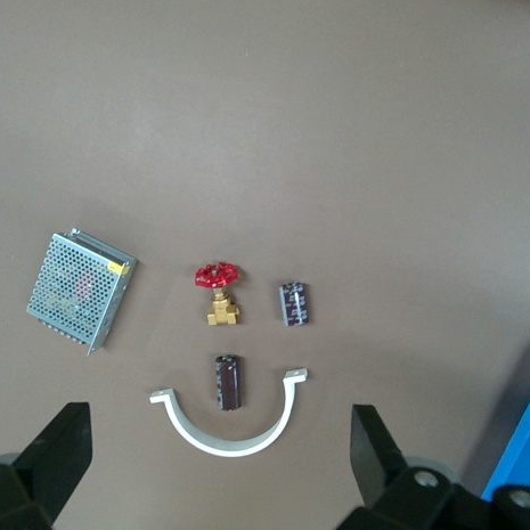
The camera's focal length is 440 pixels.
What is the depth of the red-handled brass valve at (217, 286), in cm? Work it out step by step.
Physical size ≈ 7.3 cm
Edge pixels: (217, 263), (217, 324)
Apparent size = 324 - 263 = 61 px
Depth = focal length * physical size / apparent size = 440 * 7.3 / 61 = 52.7 cm
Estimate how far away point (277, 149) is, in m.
0.522
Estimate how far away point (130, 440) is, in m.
0.595
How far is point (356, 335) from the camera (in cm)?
52.8
